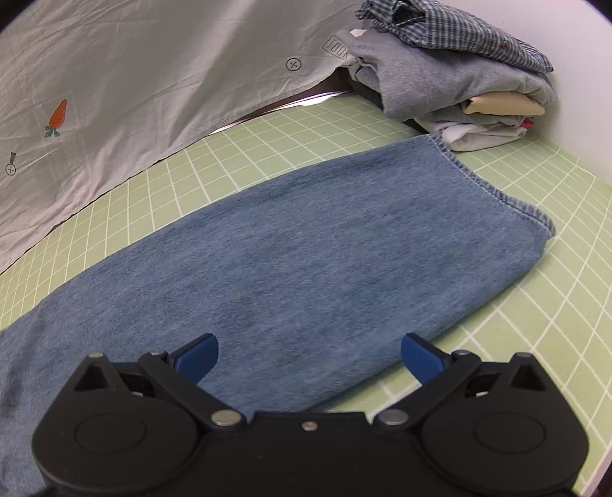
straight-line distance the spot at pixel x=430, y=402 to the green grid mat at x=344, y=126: 15.9 inches
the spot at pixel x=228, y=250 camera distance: 9.3 inches
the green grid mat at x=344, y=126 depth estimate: 15.2 inches
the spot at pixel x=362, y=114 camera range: 16.3 inches
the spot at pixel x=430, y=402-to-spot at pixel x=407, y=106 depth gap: 9.2 inches
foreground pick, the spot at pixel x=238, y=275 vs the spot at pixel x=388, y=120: The spot at pixel x=238, y=275
